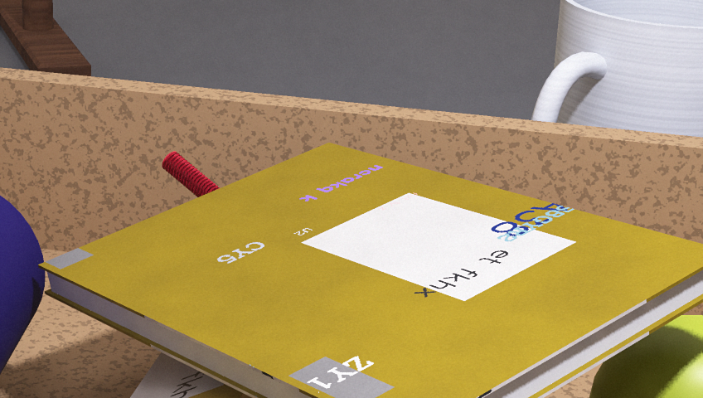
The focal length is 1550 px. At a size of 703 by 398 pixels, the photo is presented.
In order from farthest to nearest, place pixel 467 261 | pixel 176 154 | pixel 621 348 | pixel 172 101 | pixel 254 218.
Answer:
pixel 172 101 → pixel 176 154 → pixel 254 218 → pixel 467 261 → pixel 621 348

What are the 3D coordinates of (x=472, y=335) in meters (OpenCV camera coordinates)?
(0.032, 0.035, 0.401)

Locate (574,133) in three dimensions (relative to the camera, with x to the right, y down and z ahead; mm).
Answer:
(84, -25, 584)

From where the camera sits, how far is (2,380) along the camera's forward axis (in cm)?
53.1

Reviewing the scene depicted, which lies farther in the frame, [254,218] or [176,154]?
[176,154]

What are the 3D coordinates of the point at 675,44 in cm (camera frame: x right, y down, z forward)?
(12.7, -6.1, 60.5)

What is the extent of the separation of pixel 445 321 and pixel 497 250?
4.4cm

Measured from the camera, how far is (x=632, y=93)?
617 millimetres

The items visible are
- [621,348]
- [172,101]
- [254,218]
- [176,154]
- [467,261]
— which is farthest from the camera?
[172,101]

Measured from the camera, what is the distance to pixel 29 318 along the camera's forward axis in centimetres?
49.8

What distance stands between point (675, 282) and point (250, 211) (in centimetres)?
15.3

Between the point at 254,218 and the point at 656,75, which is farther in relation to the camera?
the point at 656,75

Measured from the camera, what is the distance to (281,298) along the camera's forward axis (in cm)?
44.0

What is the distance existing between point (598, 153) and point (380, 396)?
9.12 inches

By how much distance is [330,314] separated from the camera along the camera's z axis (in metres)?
0.425

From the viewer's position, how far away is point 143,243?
0.494 metres

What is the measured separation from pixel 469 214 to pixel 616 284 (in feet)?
0.236

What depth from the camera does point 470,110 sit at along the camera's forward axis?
33.83 inches

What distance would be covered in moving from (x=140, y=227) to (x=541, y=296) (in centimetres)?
15.2

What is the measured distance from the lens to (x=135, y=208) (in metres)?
0.626

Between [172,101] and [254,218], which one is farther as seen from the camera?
[172,101]

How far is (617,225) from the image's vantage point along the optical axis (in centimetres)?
45.2

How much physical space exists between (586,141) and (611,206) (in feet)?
0.090
